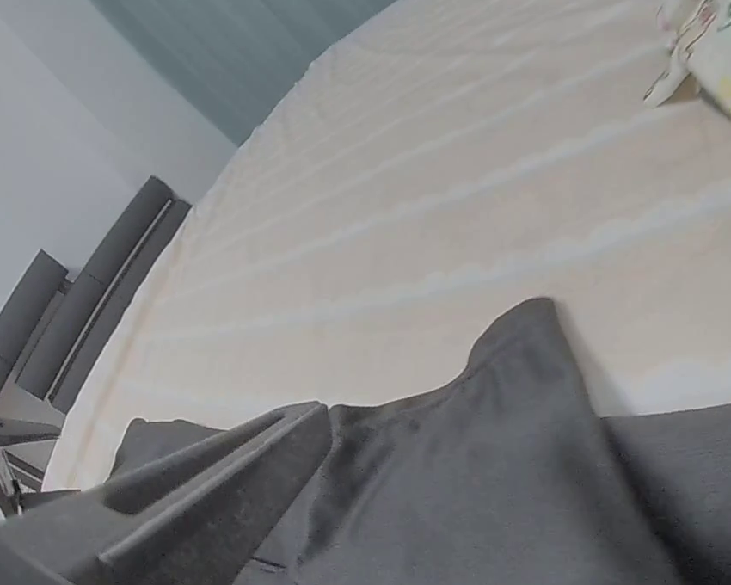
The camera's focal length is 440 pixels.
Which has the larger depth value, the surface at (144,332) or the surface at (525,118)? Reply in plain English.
My answer is the surface at (144,332).

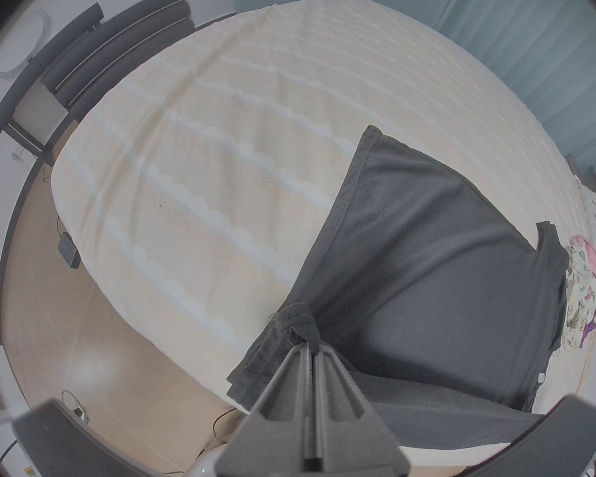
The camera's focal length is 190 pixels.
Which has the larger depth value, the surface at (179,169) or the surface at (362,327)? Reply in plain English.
My answer is the surface at (179,169).

